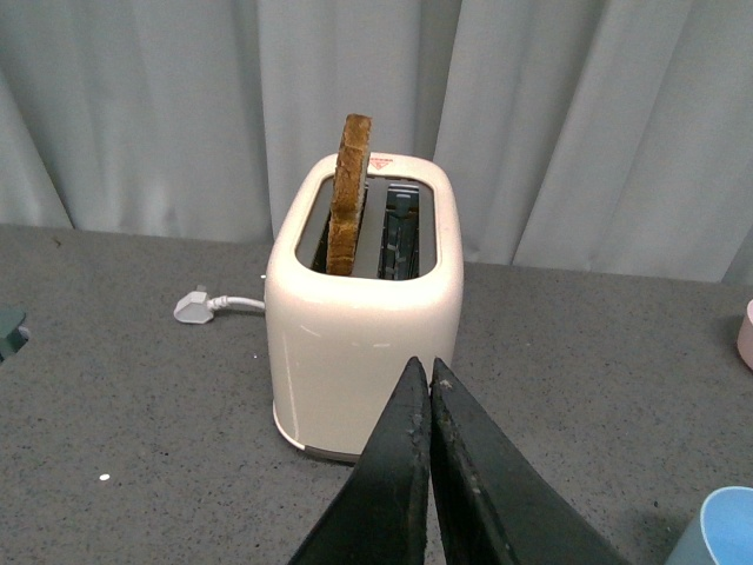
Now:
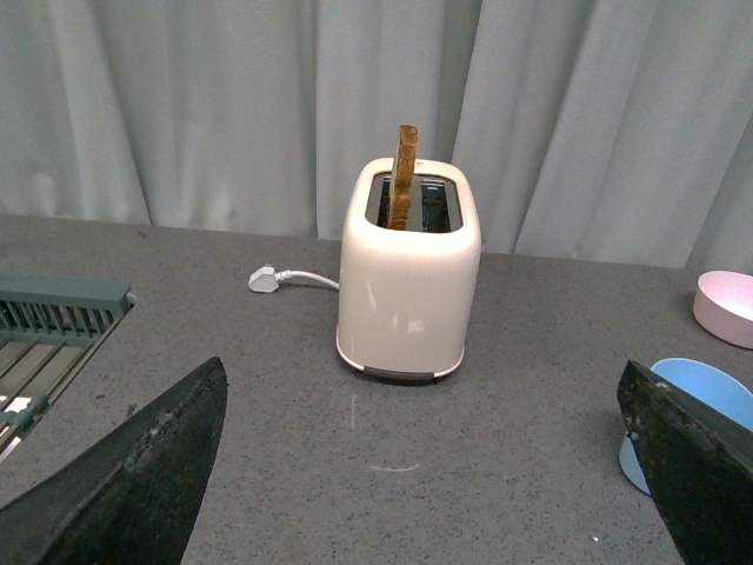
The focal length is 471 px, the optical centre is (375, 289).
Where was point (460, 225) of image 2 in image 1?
[433, 263]
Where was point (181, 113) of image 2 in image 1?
[92, 91]
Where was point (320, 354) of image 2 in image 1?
[254, 417]
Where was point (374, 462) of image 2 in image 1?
out of view
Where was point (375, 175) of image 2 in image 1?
[325, 181]
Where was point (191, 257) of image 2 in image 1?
[113, 272]
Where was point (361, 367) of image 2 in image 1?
[302, 447]
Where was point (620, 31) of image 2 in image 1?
out of view
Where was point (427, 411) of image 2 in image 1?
hidden
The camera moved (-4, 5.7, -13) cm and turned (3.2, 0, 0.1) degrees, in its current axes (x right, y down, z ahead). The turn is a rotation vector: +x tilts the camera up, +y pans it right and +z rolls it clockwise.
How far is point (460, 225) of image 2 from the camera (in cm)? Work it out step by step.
Same point in image 1: (433, 263)
Lens distortion: small
Corrected for the turn = (433, 263) rotated by (-3.2, 0, -0.1) degrees = (433, 289)
Shift in y = 289 - 225 = 64 px
Pixels from centre = 289 - 289 = 0 px
Depth = (focal length × move down - pixels from centre × move ahead) / shift = (471 × 5.7 - 0 × (-13)) / 64 = (2684.7 - 0) / 64 = 2684.7 / 64 = 41.9 cm
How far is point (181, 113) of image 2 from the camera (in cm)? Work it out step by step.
Same point in image 1: (92, 91)
Lens distortion: small
Corrected for the turn = (92, 91) rotated by (-3.2, 0, -0.1) degrees = (98, 122)
Shift in x = 98 - 181 = -83 px
Pixels from centre = 98 - 375 = -277 px
Depth = (focal length × move right - pixels from centre × move ahead) / shift = (471 × (-4) - (-277) × (-13)) / (-83) = (-1884 - 3601) / (-83) = -5485 / (-83) = 66.1 cm
